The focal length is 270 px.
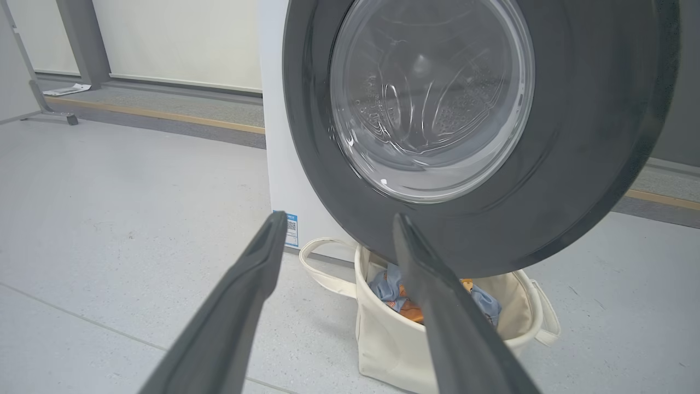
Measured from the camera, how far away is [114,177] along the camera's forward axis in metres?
1.086

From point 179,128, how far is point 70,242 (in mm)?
968

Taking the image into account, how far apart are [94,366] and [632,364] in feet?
3.982

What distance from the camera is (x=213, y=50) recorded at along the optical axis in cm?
160.0

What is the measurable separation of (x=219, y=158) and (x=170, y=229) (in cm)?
57.3

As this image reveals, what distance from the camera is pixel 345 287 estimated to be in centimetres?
48.6

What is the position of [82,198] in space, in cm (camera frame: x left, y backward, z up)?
(101.6, -94.4, 3.7)

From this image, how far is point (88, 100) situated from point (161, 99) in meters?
0.459

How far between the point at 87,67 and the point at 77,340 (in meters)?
2.147

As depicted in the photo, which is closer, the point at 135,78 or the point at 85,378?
the point at 85,378

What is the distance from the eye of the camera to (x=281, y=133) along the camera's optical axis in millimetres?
591

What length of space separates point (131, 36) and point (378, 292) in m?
2.305

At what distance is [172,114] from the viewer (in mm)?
1493

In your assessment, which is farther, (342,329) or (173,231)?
(173,231)

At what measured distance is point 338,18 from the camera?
1.498 feet

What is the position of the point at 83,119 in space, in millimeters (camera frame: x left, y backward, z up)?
(1733, -1604, 575)

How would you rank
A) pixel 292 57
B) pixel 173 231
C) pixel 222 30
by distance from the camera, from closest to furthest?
1. pixel 292 57
2. pixel 173 231
3. pixel 222 30

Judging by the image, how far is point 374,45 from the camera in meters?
0.481

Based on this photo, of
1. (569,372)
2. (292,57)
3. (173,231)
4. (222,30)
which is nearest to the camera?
(292,57)

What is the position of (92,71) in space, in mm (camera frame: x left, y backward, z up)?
(1847, -1755, 966)

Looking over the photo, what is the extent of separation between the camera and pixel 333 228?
2.309 ft

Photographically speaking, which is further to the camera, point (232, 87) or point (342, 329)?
point (232, 87)

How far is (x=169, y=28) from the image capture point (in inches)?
62.35
